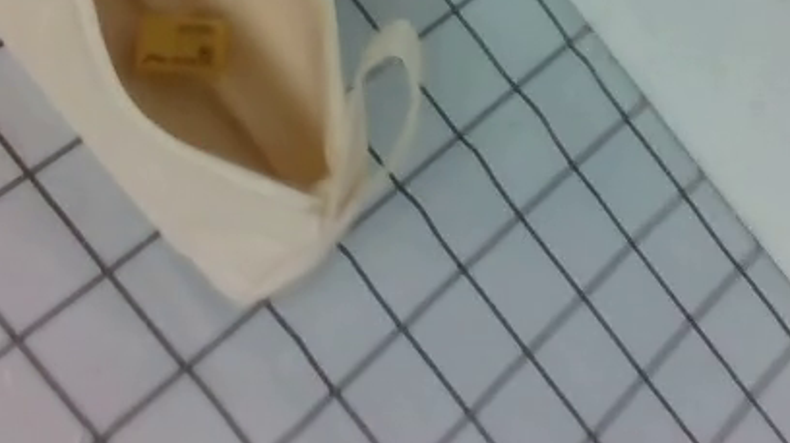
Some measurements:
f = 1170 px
How far off is the pencil case at [239, 202] from whoever took this picture in cm? No need to be exact. Leave out the unit. 39
Does a 6 centimetres opening suffice to grasp the eraser at [182, 47] across its width? yes
Length of the eraser at [182, 47] (longest side) in cm? No need to be exact. Leave out the unit. 4
How far is it from the eraser at [182, 47] over to the pencil case at [239, 202] in cm? No need to be exact. Leave out the unit. 10
